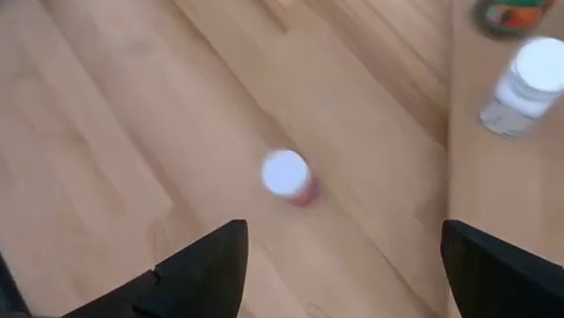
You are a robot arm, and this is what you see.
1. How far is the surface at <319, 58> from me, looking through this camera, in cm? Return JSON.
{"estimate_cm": 42.9}
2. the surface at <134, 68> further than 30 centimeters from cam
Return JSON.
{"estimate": true}
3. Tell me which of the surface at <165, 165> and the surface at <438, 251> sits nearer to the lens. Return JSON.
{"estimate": "surface at <438, 251>"}
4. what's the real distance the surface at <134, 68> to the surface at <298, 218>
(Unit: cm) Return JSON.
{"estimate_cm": 27.4}
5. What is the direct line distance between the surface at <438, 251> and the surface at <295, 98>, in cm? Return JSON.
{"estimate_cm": 21.3}
